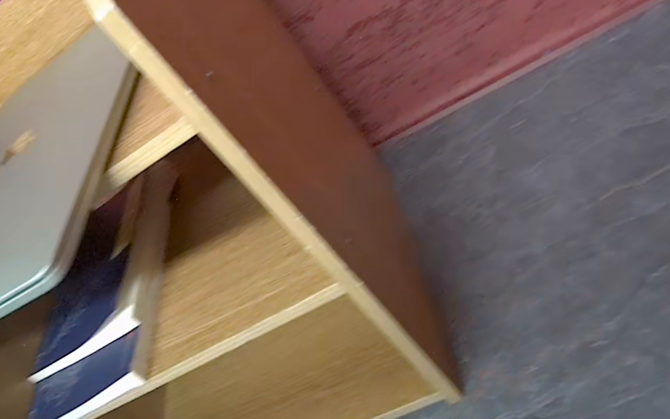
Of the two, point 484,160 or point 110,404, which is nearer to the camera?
point 110,404

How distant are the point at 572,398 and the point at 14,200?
0.41m

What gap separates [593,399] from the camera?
43.0 centimetres

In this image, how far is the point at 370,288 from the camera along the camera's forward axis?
376 mm

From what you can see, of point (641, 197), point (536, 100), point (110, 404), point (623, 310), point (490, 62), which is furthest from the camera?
point (490, 62)

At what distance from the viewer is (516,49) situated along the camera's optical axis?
0.65m

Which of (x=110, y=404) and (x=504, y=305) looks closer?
(x=110, y=404)

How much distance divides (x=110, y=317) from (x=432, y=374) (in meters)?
0.26

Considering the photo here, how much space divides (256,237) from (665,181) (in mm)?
339

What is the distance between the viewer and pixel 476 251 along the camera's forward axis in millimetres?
547

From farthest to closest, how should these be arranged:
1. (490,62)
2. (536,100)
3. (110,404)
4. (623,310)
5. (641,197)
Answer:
(490,62)
(536,100)
(641,197)
(623,310)
(110,404)

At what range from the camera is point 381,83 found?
664 mm

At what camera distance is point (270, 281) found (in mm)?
401

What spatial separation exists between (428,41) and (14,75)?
0.45 metres

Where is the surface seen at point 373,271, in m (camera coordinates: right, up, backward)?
(0.024, -0.039, -0.402)

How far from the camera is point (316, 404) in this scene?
0.52 m

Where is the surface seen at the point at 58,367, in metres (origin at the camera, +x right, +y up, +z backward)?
(-0.243, -0.128, -0.460)

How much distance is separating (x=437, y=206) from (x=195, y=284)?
0.909 ft

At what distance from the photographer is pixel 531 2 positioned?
0.61 meters

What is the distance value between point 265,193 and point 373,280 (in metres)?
0.13

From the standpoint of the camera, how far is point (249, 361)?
1.919ft

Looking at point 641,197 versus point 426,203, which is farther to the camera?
point 426,203

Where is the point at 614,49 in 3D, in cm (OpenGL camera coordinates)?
(28.2, 15.7, -59.7)
